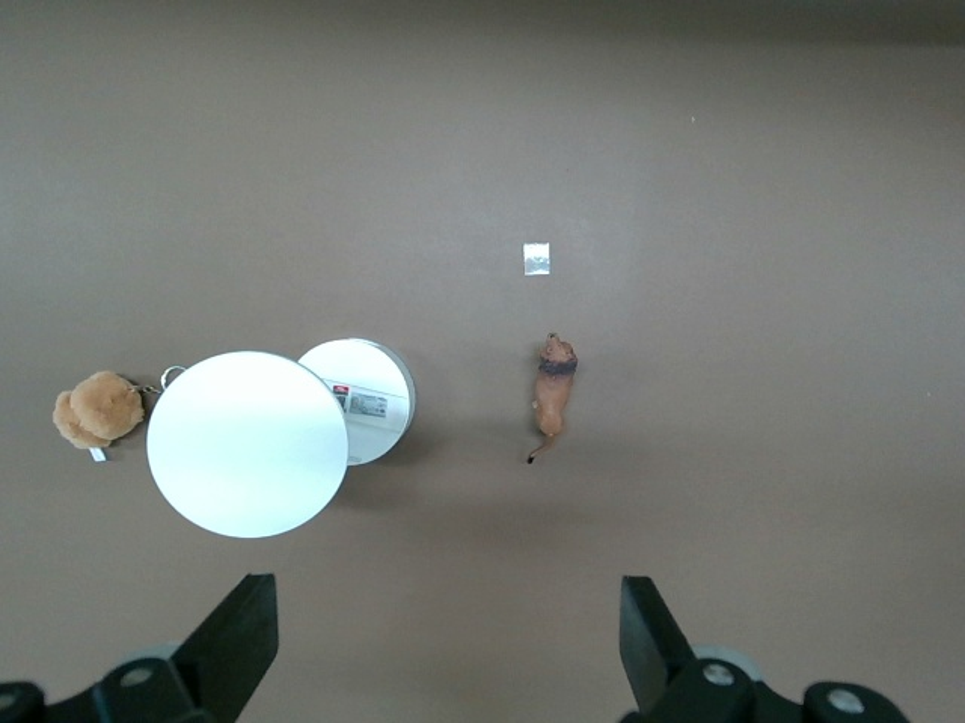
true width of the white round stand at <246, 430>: 4.7 in
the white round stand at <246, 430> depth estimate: 13.9 in
